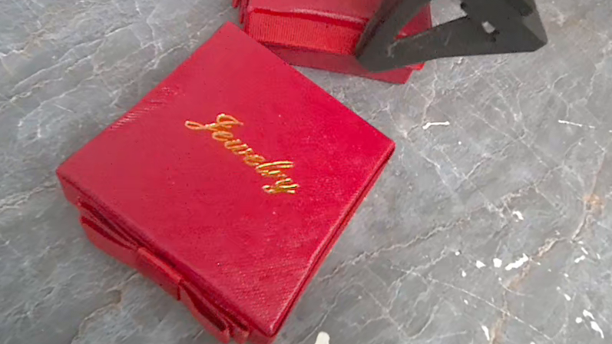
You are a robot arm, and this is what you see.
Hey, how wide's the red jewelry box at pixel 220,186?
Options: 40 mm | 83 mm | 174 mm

83 mm

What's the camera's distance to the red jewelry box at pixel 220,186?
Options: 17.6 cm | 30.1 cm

17.6 cm

